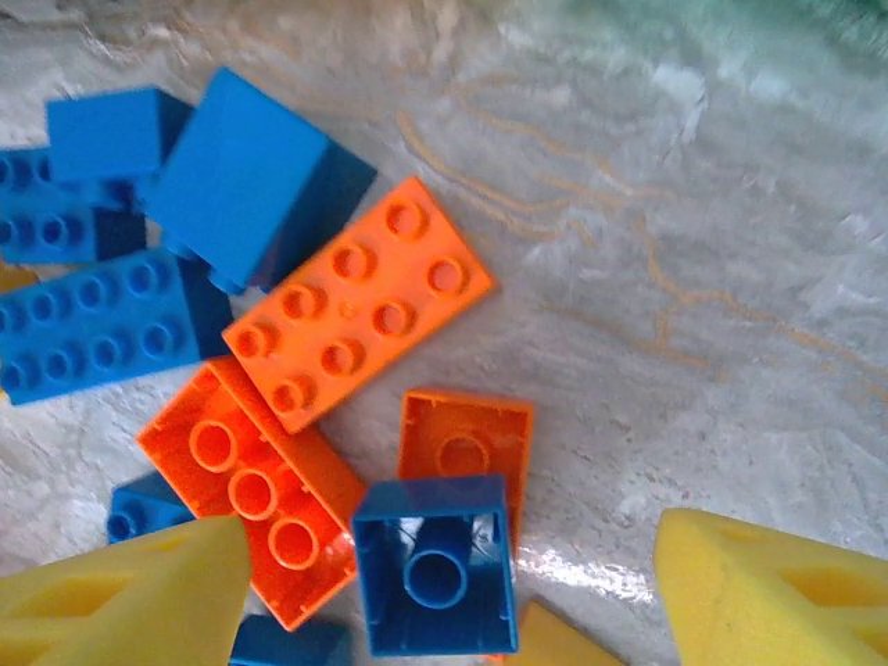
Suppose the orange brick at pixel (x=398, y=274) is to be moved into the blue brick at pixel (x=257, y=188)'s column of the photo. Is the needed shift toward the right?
No.

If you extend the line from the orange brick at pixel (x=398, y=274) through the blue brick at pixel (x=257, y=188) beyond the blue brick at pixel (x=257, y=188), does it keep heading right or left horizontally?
Left.

